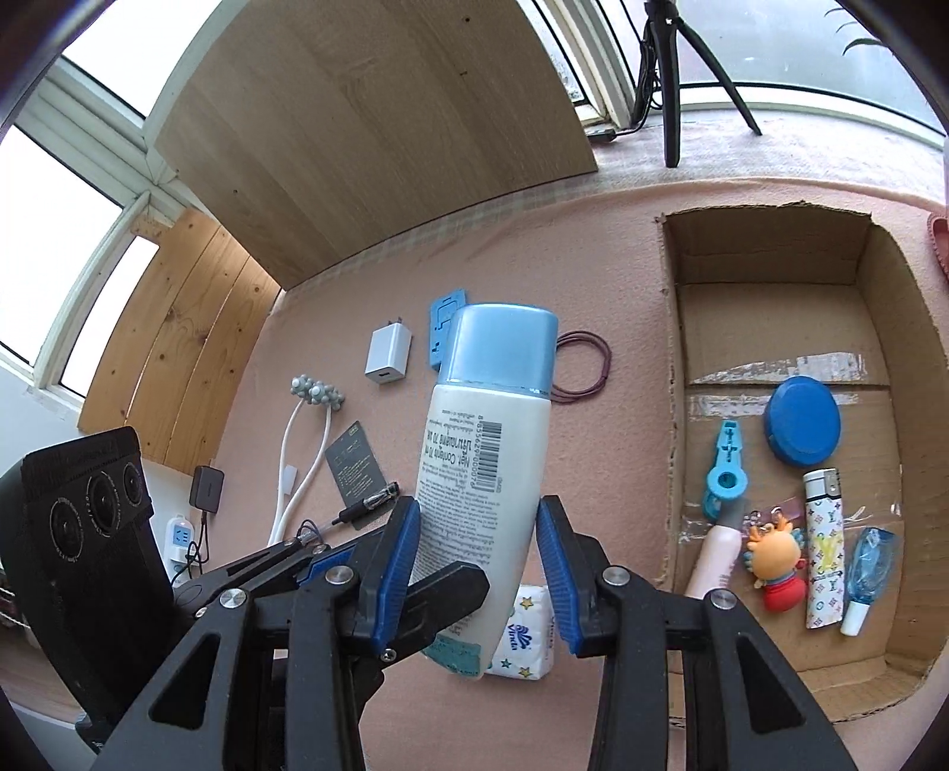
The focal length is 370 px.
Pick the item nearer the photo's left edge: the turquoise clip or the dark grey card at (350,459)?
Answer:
the dark grey card
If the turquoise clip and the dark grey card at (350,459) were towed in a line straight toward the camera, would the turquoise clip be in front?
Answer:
yes
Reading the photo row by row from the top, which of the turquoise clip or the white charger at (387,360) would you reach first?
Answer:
the white charger
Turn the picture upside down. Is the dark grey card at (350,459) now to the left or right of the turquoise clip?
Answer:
right
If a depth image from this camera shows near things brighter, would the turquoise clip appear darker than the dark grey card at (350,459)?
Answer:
no
